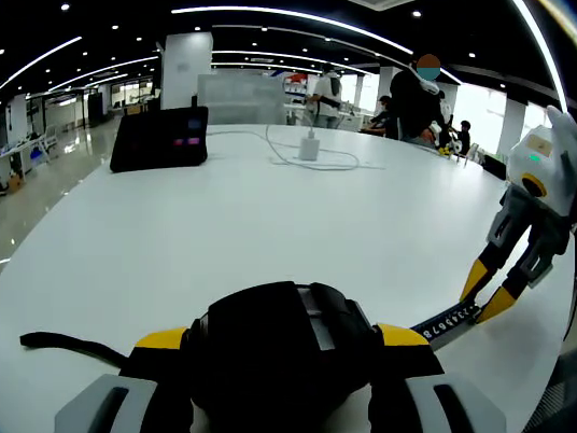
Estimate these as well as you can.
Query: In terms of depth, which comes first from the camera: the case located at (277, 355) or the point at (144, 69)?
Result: the case located at (277, 355)
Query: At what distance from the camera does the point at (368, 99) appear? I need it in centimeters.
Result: ~547.8cm
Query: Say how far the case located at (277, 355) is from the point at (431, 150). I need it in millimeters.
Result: ~1541mm
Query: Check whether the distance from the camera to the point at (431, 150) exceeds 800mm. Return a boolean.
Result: true
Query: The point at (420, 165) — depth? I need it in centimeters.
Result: ~71.8cm
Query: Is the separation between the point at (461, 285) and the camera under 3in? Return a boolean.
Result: false
